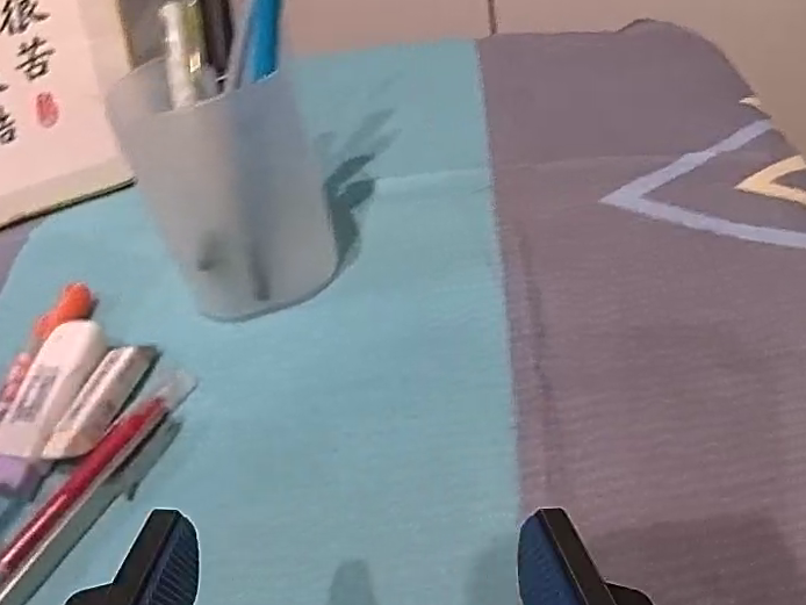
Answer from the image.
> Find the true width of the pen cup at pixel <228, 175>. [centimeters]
7
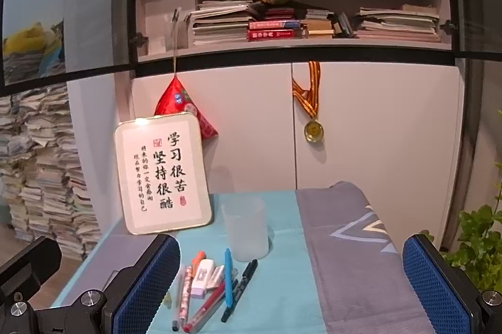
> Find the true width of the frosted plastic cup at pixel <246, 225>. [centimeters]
7
